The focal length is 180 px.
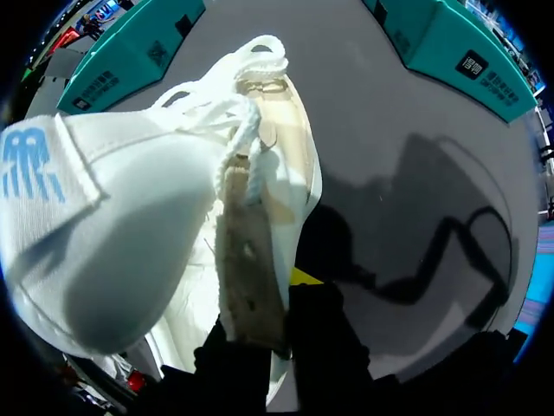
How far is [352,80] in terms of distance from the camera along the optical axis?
0.179 metres

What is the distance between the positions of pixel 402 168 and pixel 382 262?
99mm

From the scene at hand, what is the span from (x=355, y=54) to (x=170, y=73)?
0.982 feet

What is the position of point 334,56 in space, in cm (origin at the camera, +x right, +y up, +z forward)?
(7.3, 19.3, 18.6)

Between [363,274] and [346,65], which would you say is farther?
[346,65]

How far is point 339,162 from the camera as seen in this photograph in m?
0.171

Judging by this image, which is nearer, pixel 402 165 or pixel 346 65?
pixel 402 165

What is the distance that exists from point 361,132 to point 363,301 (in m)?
0.175

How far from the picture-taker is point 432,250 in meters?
0.147

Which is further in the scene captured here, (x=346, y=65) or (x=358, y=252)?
(x=346, y=65)

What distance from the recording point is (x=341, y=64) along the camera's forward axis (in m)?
0.183

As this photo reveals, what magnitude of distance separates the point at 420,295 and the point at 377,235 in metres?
0.101

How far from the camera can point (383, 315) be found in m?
0.147

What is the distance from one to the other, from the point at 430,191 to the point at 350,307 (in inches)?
5.99

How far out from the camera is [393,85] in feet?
0.564

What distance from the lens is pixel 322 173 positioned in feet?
0.564

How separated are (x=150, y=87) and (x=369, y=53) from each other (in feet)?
1.215

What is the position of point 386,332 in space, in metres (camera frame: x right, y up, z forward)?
(0.121, -0.152, 0.142)

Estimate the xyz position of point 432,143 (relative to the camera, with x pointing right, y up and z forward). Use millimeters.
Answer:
(184, 68, 159)

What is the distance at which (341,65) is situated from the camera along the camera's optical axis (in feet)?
0.600

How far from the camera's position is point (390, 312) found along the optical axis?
0.477ft
